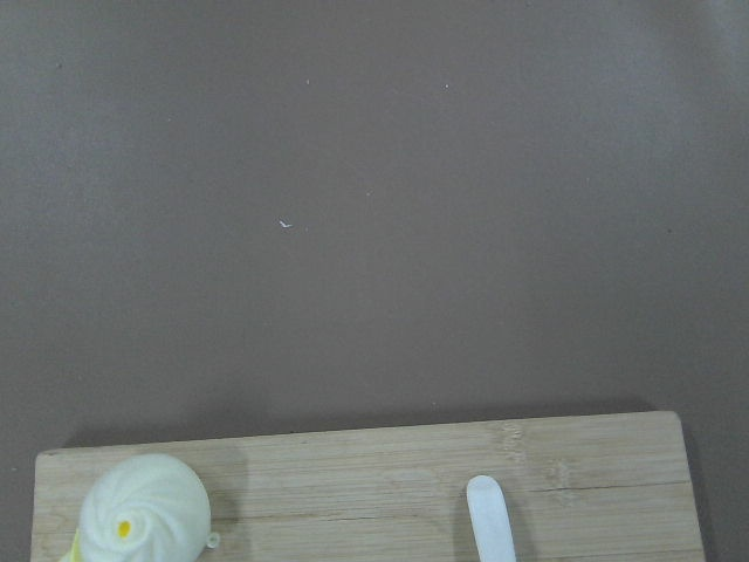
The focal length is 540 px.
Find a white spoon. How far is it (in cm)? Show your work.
Position in the image: (487, 508)
Endpoints: (471, 523), (507, 516)
Size in the image = √((507 - 471)² + (523 - 516)²) = 37 px
Actual size ≈ 1.7 cm
Distance = focal length × actual size / size in the image = 540 × 1.7 / 37 = 24.8 cm
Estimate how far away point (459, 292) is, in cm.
30.8
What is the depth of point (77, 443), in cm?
30.1
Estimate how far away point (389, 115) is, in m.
0.33
